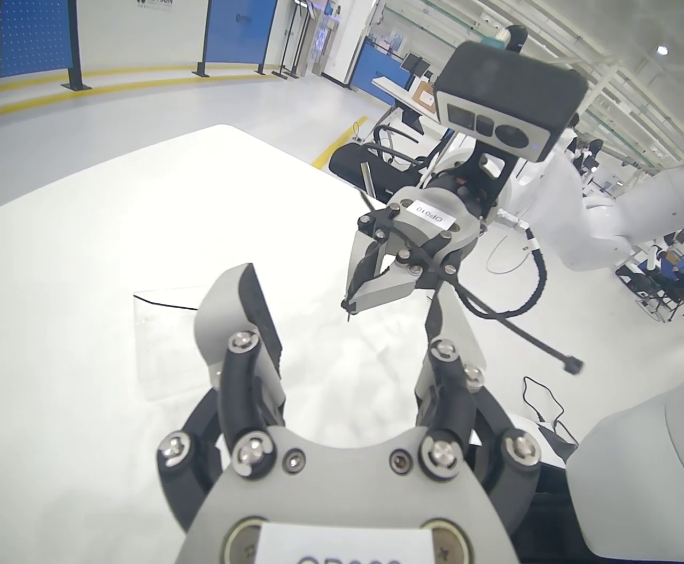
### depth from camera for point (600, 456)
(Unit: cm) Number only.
31.9

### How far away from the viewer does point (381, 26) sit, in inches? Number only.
164.7

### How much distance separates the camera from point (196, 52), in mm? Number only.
2397

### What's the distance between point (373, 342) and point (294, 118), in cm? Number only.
326.5

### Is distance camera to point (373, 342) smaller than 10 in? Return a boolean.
false

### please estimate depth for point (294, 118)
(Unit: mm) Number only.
2882

